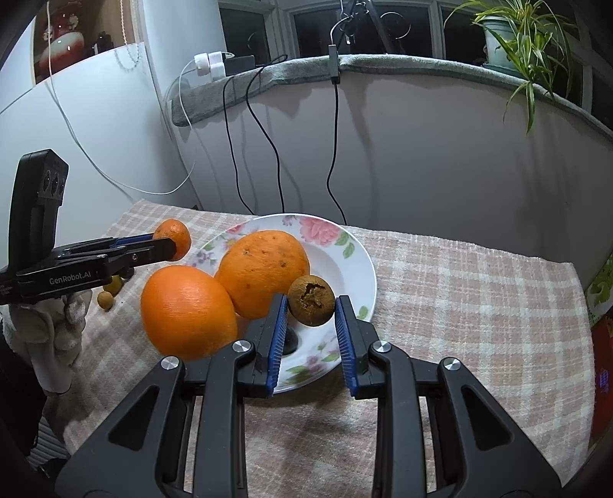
I'm curious how wide the small brown cracked fruit at (310, 301) is.
(A) 2.3 cm
(B) 3.4 cm
Answer: (A) 2.3 cm
what depth is the small dark fruit at (290, 341) at
(A) 16.1 cm
(B) 7.7 cm
(C) 3.7 cm
(D) 33.9 cm
Answer: (A) 16.1 cm
